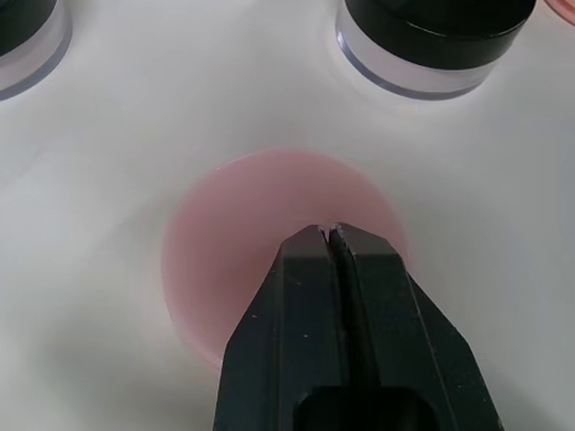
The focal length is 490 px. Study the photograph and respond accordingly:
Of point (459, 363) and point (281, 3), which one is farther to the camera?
point (281, 3)

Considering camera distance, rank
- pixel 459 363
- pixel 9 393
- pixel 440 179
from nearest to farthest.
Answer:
pixel 459 363
pixel 9 393
pixel 440 179

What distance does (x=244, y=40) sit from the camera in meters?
0.150

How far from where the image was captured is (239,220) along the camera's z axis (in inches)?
4.09

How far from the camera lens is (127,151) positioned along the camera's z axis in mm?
131

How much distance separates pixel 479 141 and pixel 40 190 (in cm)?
12.1

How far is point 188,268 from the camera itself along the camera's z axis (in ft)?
0.333

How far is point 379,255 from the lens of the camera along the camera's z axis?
0.251ft

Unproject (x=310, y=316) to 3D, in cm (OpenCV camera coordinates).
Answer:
(0.3, 1.3, 6.6)

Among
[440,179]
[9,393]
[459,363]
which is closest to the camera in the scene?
[459,363]

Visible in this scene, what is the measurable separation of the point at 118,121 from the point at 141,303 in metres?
0.054

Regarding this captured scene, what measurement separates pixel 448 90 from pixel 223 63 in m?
0.067

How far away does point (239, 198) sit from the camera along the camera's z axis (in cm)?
10.6

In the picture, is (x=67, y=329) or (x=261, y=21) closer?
(x=67, y=329)

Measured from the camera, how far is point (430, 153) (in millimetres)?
138

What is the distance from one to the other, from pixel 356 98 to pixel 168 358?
0.292ft

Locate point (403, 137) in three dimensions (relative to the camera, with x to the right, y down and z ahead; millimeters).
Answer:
(33, -22, 140)

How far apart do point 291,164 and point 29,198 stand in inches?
2.69

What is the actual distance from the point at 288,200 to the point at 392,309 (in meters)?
0.045

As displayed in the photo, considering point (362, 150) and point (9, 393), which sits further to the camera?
point (362, 150)

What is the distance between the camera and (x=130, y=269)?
4.54 inches

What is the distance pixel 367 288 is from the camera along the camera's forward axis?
2.73 inches

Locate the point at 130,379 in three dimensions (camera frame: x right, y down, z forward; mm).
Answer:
(-34, 35, 105)
